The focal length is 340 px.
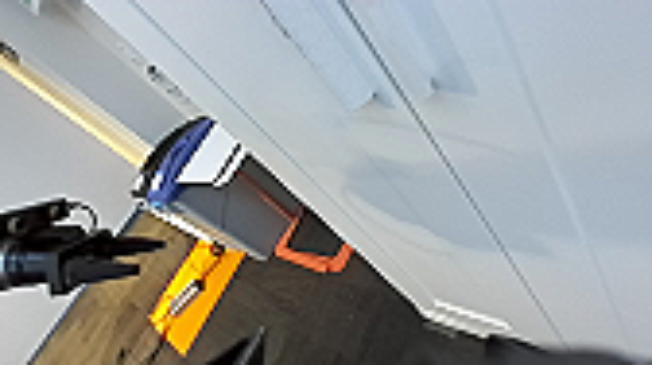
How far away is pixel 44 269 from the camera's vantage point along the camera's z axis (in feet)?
1.255

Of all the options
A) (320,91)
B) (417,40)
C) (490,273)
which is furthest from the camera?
(490,273)

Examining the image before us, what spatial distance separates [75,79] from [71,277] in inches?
56.88

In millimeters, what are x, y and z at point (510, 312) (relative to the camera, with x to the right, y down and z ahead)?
(415, 272, 722)

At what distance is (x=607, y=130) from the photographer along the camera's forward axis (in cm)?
25.3

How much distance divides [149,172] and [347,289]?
1.060 meters

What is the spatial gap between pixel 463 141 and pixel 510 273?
33.2cm

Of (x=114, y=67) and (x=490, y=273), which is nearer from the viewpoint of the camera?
(x=490, y=273)

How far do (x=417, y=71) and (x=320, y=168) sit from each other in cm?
29.2

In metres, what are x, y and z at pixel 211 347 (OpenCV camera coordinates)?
(-0.481, 0.742, 1.545)

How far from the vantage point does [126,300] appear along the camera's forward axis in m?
2.256

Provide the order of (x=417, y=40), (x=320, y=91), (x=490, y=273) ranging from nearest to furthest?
(x=417, y=40) → (x=320, y=91) → (x=490, y=273)

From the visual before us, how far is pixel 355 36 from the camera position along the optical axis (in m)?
0.304

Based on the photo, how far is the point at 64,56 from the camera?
56.48 inches

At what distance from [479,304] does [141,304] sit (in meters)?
2.025

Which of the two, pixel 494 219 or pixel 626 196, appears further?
pixel 494 219

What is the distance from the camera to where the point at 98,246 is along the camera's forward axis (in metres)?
0.447

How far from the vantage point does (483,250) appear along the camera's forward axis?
0.534 meters

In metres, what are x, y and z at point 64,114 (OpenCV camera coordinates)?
(-1.522, -0.427, 2.028)

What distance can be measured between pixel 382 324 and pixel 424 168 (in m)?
0.867

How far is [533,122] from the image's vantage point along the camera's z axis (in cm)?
28.2

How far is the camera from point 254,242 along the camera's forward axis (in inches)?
62.12

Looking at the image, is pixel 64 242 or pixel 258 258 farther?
pixel 258 258
